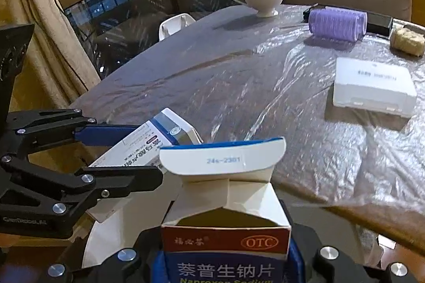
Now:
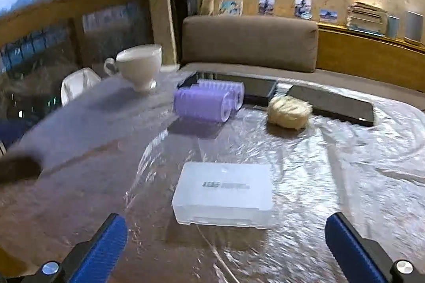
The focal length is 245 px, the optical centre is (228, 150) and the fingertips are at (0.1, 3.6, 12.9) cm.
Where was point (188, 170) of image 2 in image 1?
[342, 62]
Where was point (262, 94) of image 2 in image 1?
[383, 25]
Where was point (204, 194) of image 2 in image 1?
[360, 79]
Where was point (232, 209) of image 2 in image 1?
[385, 91]
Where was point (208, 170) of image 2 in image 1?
[359, 64]
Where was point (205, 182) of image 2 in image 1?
[359, 71]
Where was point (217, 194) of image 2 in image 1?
[370, 80]
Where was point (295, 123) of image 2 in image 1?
[415, 50]
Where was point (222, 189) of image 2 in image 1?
[374, 77]
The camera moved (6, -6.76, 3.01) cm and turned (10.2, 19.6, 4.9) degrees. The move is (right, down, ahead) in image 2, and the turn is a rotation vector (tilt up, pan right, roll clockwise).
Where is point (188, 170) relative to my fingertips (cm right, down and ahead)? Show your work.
In image 1: (342, 62)
Lens distortion: too large to triangulate
Depth by eye: about 21.1 cm
Right of the camera = (x - centre x) * depth / focal length = (188 - 228) * 21.1 / 245 = -3.4 cm
Down from the camera = (y - centre y) * depth / focal length = (170 - 150) * 21.1 / 245 = 1.7 cm
Offset = (right, down, depth) - fingertips = (-3.4, 1.7, 21.1) - (0.1, 3.6, 12.9) = (-3.5, -1.9, 8.2) cm
Between the fingers? no
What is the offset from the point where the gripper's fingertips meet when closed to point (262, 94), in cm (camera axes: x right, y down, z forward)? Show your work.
In image 1: (383, 25)
Lens distortion: too large to triangulate
Depth by eye: about 34.7 cm
Right of the camera: about 5.0 cm
Down from the camera: about -8.1 cm
Offset = (right, down, depth) - fingertips = (5.0, -8.1, 34.7) - (0.1, 3.6, 12.9) = (4.9, -11.7, 21.8) cm
Between the fingers? no
